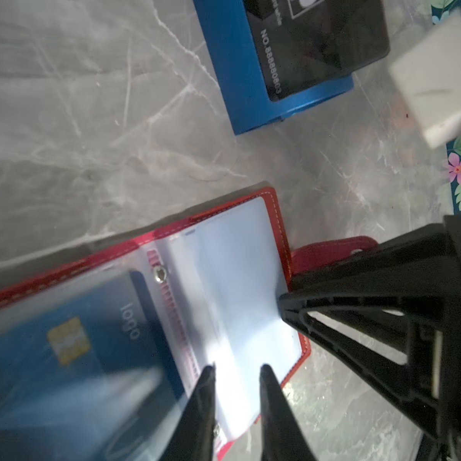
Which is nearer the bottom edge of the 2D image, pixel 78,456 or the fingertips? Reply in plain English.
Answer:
Pixel 78,456 is nearer the bottom of the 2D image than the fingertips.
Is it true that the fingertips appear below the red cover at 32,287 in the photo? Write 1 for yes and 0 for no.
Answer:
1.
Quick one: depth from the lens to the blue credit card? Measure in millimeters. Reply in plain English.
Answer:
In camera coordinates, the blue credit card has a depth of 83 millimeters.
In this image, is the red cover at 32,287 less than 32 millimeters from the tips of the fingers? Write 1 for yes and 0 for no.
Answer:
0
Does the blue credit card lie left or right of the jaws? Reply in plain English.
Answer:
Relative to my fingers, the blue credit card is on my left.
